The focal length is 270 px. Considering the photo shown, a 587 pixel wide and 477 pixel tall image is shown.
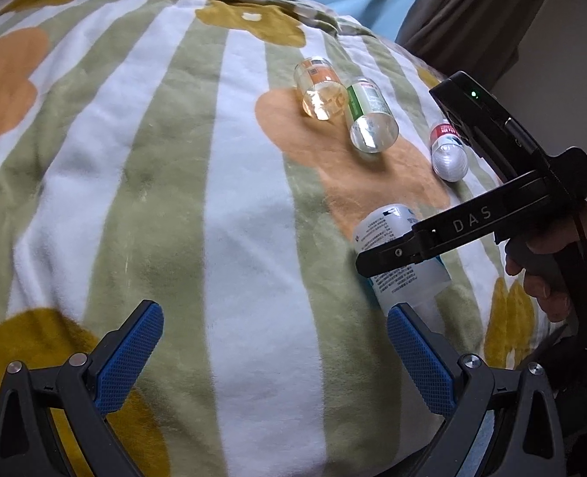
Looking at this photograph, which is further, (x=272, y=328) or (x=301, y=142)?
(x=301, y=142)

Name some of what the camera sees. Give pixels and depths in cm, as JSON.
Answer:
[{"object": "red label", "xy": [443, 131], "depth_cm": 36.9}, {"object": "green label", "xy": [370, 114], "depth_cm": 28.2}, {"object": "orange label", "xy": [320, 73], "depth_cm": 29.4}]

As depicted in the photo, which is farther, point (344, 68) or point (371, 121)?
point (344, 68)

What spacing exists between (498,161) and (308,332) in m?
0.166

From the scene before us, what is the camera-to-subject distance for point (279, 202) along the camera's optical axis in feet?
0.721

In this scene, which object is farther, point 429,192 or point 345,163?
point 429,192

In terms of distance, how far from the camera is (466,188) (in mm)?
392

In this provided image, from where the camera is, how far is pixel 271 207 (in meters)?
0.215

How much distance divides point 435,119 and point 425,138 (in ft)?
0.419

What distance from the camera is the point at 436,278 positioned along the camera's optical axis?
0.573 feet

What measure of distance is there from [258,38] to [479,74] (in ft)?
4.354

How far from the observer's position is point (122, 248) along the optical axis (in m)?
0.151

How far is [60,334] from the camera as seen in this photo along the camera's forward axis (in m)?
0.109

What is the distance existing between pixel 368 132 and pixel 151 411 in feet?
1.106

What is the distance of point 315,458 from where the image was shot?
0.430 ft

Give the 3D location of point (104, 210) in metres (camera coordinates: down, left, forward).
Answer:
(-0.020, 0.135, 0.158)

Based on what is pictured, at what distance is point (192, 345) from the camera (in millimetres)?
142

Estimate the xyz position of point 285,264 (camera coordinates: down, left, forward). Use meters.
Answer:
(0.019, 0.005, 0.195)
